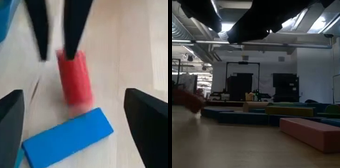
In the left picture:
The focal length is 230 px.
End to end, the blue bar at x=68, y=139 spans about 0.09 meters.
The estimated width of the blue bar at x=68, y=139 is 0.03 meters.
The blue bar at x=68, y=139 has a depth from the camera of 0.23 meters.
